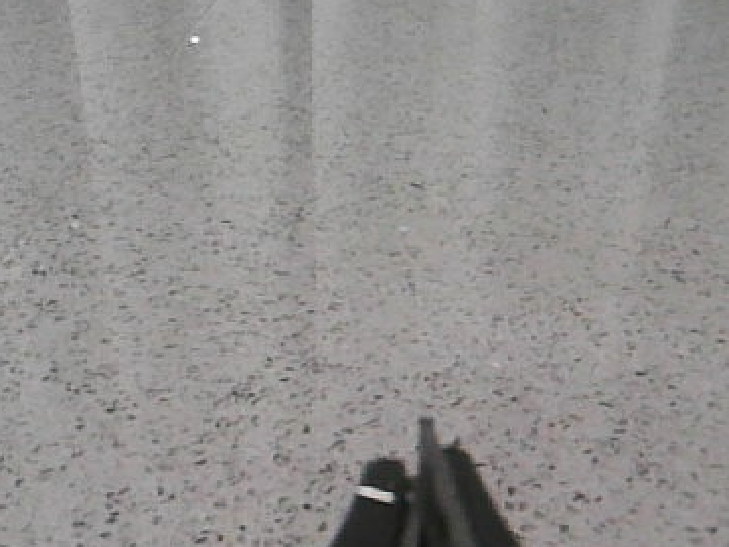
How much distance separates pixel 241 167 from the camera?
369mm

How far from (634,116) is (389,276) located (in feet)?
0.582

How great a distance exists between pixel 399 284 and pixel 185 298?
0.063 meters

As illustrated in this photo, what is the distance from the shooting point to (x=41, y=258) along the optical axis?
307 millimetres

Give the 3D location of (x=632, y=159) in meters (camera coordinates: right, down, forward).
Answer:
(0.104, -0.044, 0.383)

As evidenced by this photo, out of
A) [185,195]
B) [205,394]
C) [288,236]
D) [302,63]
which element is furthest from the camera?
[302,63]

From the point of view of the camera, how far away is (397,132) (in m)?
0.403

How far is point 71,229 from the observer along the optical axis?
1.063ft

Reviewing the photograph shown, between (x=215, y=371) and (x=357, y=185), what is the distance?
0.120 m

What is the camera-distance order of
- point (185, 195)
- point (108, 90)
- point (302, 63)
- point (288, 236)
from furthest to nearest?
point (302, 63), point (108, 90), point (185, 195), point (288, 236)

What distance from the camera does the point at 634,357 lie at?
267 millimetres

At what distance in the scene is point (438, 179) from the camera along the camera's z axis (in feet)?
1.195

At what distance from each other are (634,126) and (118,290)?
0.755 ft

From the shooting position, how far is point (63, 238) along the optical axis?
31.9 cm

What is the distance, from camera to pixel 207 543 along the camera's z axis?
207 mm

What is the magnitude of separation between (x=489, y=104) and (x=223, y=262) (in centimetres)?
17.4

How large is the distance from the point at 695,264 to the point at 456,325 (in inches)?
3.44

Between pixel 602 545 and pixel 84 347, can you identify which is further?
pixel 84 347

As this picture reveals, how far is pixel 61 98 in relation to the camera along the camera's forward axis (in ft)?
1.394

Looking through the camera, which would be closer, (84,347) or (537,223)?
(84,347)

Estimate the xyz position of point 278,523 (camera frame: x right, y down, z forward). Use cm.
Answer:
(-1.8, 5.3, 21.2)

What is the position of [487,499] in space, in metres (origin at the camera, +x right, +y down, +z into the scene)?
(0.012, 0.023, 0.100)

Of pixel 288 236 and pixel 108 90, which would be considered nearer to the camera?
pixel 288 236
